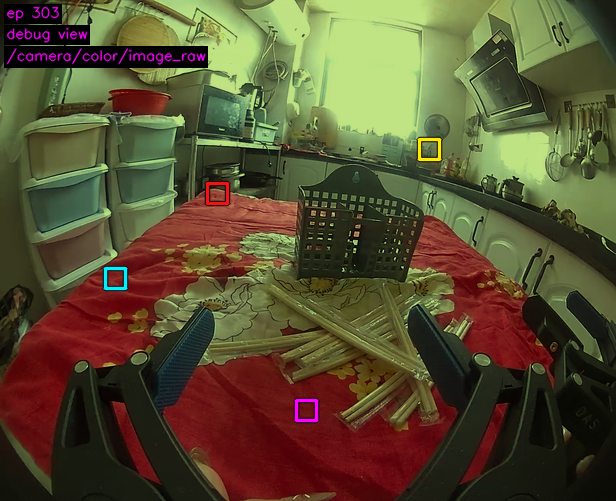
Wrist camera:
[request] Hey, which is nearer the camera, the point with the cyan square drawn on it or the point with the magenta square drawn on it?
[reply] The point with the magenta square drawn on it
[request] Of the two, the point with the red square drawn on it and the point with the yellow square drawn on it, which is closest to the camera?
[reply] The point with the red square drawn on it
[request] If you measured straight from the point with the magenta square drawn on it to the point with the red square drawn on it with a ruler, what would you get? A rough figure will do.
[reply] Approx. 0.67 m
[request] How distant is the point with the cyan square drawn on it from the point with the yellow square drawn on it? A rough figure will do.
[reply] Approx. 2.67 m
